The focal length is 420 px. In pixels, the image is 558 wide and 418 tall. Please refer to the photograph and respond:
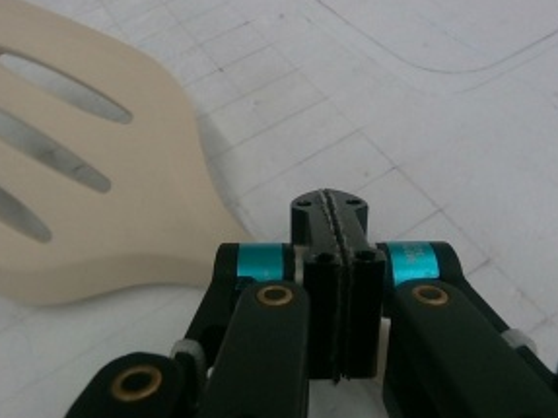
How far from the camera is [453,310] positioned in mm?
62

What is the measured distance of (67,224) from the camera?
3.84 inches

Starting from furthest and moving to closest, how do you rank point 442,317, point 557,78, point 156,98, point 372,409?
point 557,78, point 156,98, point 372,409, point 442,317

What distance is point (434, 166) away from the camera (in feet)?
0.43

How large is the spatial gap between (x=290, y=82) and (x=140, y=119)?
0.06 m

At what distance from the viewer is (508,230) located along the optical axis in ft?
0.39

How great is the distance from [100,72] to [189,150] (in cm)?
3.6

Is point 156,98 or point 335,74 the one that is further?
point 335,74

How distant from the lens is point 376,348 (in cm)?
7.6

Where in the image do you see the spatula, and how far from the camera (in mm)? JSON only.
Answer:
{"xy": [35, 175], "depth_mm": 103}

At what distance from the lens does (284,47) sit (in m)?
0.17

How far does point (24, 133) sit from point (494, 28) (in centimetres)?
18.5

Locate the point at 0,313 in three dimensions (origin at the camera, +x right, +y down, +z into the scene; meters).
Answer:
(-0.080, 0.030, 0.121)

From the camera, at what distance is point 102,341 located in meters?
0.11

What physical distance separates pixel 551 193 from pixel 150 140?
4.58 inches

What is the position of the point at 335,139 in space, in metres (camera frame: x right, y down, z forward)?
(0.019, -0.024, 0.143)

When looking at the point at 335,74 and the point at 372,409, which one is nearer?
the point at 372,409

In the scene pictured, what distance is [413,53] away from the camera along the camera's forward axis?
0.529ft
